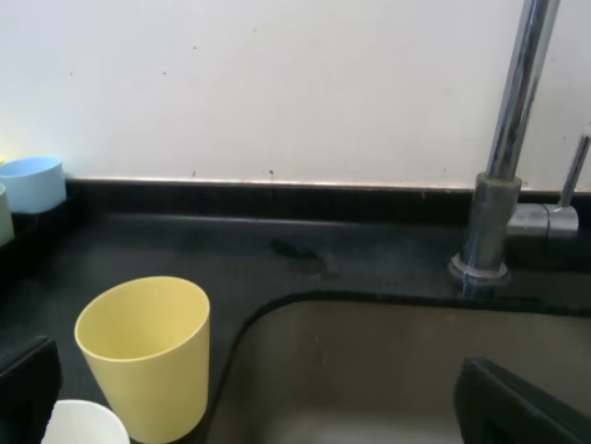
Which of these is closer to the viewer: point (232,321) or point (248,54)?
point (232,321)
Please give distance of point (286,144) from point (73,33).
~0.277 metres
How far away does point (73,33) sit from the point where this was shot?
~0.449 metres
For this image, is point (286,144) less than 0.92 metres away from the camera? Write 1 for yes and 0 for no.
1
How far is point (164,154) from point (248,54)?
~0.163 metres
